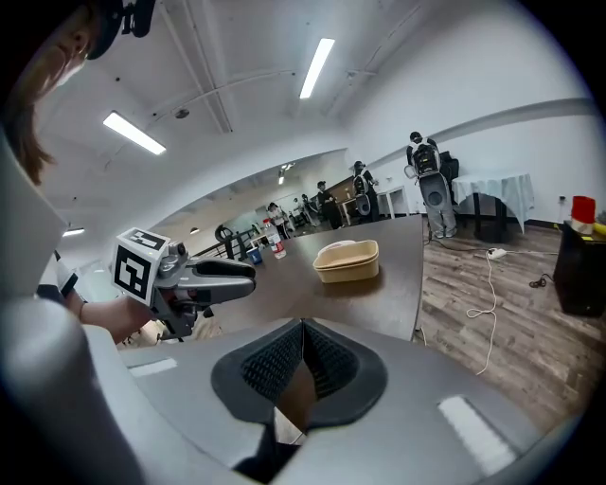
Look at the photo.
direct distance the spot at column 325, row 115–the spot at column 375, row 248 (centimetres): 455.0
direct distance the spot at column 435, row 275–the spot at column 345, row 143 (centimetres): 391.5
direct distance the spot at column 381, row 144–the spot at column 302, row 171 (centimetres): 321.9
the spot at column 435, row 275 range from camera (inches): 43.7
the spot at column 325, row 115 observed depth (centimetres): 314.3
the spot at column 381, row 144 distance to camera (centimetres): 264.3
